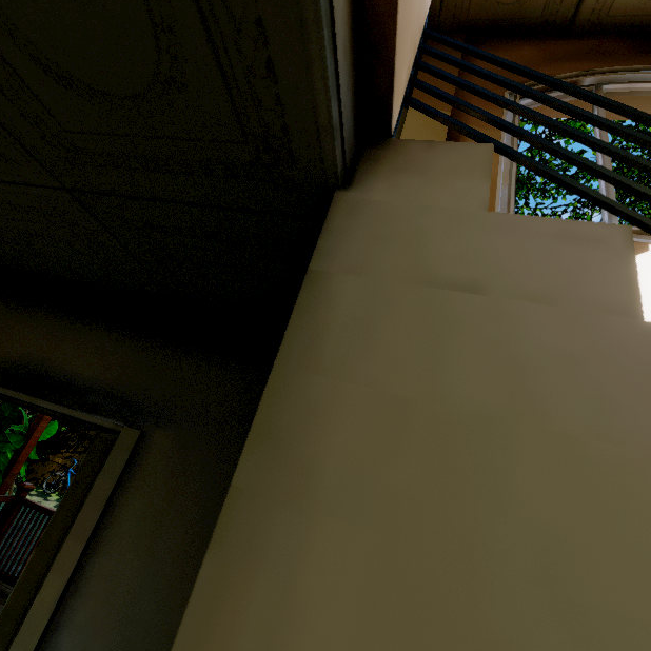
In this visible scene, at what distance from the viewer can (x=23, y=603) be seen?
1.38 metres

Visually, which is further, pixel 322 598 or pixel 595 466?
pixel 595 466

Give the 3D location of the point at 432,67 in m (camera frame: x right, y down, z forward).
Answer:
(0.35, -0.84, 1.09)

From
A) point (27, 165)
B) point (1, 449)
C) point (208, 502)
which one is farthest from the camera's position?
point (1, 449)

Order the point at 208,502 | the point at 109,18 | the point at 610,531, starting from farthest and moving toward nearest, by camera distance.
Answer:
the point at 208,502, the point at 109,18, the point at 610,531

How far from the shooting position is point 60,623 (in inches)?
52.9

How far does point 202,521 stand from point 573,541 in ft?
4.64

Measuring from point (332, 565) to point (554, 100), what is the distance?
125 cm

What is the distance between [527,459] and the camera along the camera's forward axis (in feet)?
1.71

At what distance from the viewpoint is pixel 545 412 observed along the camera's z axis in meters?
0.55

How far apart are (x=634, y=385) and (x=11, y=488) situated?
9.59 meters

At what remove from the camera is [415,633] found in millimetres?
447

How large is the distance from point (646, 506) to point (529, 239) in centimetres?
48

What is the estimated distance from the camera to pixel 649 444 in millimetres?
510

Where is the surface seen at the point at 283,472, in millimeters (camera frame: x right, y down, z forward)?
(-69, 241, 555)

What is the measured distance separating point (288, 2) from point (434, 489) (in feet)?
2.60

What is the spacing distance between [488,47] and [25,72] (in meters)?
3.30

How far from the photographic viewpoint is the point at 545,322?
614 millimetres

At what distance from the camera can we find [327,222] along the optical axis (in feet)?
2.59

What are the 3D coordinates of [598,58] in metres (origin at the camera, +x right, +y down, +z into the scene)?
(2.03, -1.99, 2.52)

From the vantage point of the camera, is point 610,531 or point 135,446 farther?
point 135,446

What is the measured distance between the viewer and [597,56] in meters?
2.53
